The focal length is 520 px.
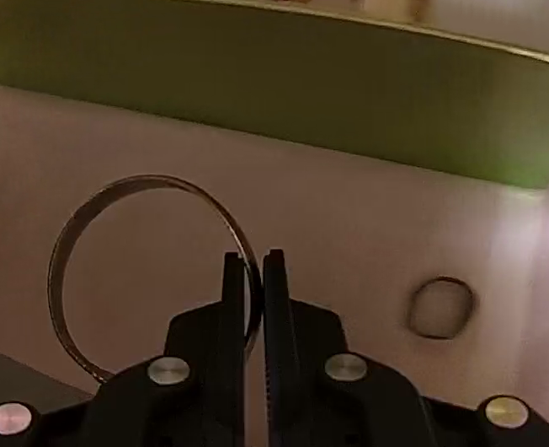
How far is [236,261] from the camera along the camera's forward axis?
0.390 ft

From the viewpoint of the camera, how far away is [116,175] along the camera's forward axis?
0.569 feet

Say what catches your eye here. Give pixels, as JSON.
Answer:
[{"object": "dark ring", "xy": [441, 308]}, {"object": "metal bangle", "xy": [96, 253]}]

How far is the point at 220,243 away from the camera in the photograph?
6.50 inches

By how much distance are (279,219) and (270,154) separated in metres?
0.022

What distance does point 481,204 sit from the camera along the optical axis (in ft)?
0.530

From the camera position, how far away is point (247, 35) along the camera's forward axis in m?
0.116

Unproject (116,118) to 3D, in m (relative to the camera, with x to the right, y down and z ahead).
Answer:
(-0.057, -0.037, 0.179)

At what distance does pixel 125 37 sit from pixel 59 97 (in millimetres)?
69

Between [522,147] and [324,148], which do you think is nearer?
[522,147]

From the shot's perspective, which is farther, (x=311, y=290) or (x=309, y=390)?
(x=311, y=290)

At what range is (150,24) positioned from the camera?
12.0 cm

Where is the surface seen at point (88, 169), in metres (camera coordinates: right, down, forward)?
(-0.066, -0.018, 0.175)

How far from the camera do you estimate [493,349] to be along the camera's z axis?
150 mm

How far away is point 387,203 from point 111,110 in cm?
10.3

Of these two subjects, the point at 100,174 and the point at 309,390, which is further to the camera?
the point at 100,174

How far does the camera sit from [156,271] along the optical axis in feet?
0.539

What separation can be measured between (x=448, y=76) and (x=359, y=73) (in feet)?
0.071
